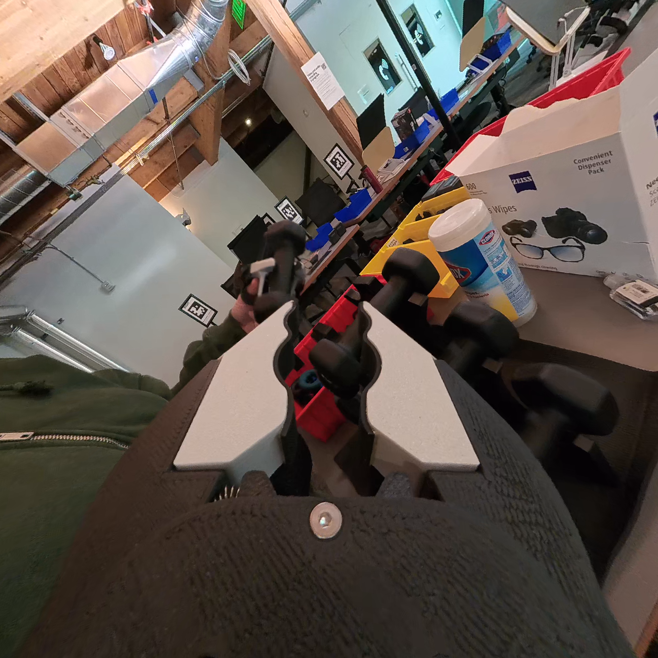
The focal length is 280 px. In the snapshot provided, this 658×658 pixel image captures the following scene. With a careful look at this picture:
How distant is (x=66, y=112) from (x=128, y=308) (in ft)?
8.13

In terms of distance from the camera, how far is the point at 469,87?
2.46 m

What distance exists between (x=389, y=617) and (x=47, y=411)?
399 mm

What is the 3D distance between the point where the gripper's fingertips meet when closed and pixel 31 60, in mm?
3522

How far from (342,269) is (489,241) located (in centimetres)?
284.7

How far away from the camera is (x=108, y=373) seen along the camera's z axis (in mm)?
387

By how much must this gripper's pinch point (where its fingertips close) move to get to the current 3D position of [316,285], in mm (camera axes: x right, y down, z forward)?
(-93, -308, 1908)

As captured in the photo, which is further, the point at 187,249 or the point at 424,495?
the point at 187,249

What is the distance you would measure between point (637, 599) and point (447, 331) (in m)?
0.26

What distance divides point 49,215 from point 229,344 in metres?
4.21

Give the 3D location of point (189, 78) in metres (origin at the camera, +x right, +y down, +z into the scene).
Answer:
(-2.038, -3.644, 4.018)

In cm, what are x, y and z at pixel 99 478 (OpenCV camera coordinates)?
(-21.0, 13.7, 25.3)

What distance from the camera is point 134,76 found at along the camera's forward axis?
2.45 metres

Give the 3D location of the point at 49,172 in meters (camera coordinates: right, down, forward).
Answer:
(-2.357, -1.319, 2.328)

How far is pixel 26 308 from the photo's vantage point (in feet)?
11.42

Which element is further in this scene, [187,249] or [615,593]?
[187,249]

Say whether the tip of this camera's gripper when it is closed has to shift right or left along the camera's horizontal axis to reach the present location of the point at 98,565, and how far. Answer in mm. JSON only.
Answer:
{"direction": "left", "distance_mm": 40}

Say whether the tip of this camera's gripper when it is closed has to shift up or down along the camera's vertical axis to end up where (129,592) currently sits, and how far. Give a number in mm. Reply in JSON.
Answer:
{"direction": "down", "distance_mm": 54}

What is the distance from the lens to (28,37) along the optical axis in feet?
6.65

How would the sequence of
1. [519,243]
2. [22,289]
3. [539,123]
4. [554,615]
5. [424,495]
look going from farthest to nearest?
[22,289] → [519,243] → [539,123] → [424,495] → [554,615]

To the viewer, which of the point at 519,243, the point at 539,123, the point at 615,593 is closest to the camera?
the point at 615,593

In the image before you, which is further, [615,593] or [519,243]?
[519,243]

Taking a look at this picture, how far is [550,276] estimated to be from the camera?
19.27 inches

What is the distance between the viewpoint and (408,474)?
6.4cm

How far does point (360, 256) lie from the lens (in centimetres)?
257.7

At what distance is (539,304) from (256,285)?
46.3 centimetres

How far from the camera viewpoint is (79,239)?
12.429 feet
